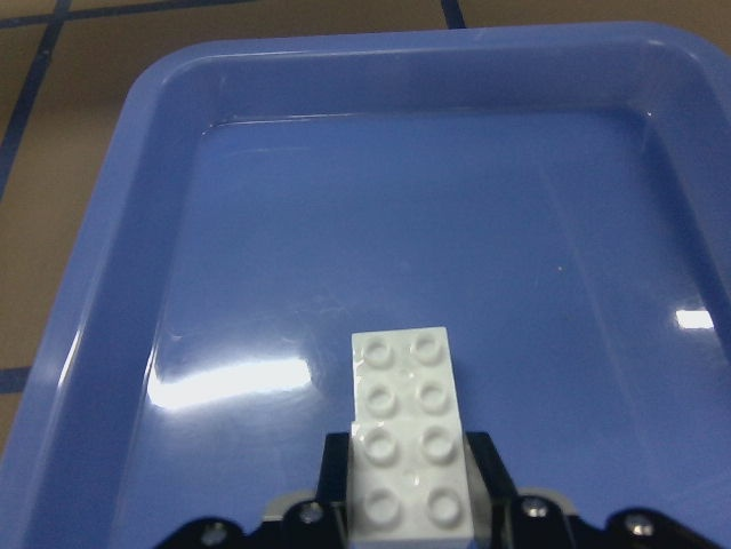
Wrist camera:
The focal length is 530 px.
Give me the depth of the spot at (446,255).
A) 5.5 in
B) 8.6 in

B

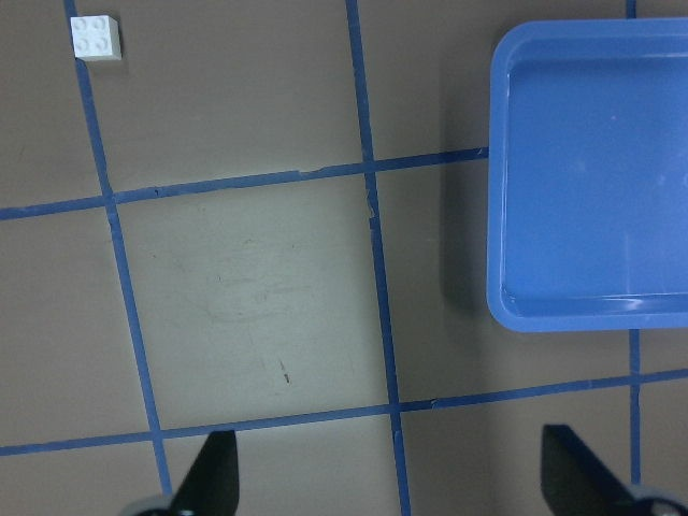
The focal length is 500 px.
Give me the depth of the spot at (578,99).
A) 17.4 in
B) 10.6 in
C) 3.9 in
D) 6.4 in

A

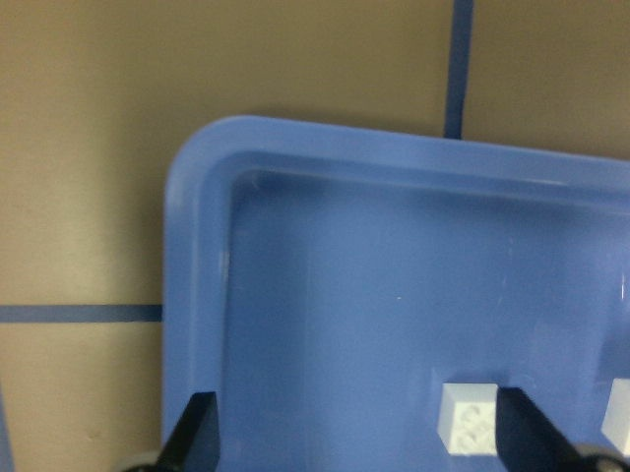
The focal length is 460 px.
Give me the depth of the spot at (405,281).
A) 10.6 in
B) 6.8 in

A

